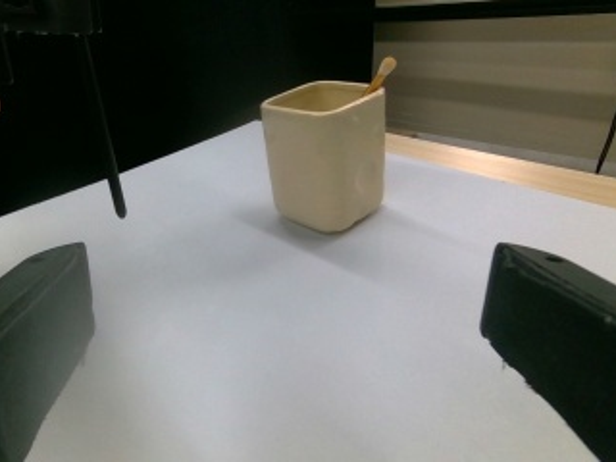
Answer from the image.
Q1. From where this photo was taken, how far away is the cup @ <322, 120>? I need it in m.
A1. 0.305 meters

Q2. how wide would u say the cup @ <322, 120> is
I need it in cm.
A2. 9.7 centimeters

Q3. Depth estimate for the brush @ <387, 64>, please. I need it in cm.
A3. 32.6 centimeters

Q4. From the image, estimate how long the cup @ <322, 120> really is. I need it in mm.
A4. 139 millimeters

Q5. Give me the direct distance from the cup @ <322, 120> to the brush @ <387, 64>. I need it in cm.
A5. 7.7 centimeters

